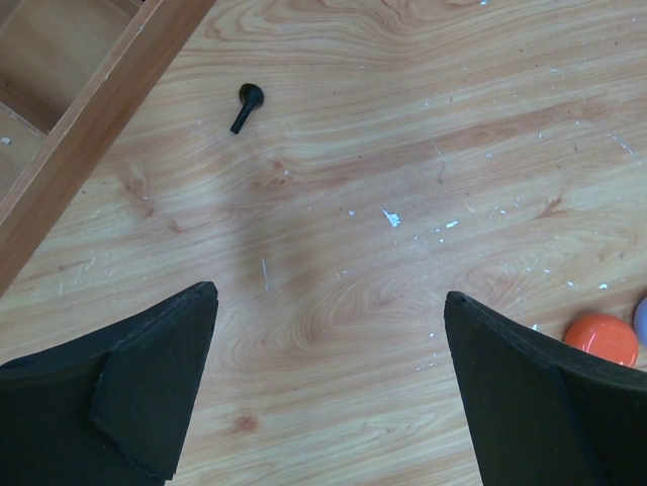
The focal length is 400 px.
Point (39, 53) is at a depth of 9.4 in.
Point (442, 391) is at a depth of 11.1 in.
The scene depth at point (209, 57) is 9.9 in.
Of point (483, 362) and point (467, 66), the one with the larger depth is point (467, 66).
Point (353, 372) lies at roughly 10.9 in from the camera.
Point (442, 391) and point (39, 53) are 13.5 in apart.
Point (449, 216) has a depth from the camera of 10.8 in.
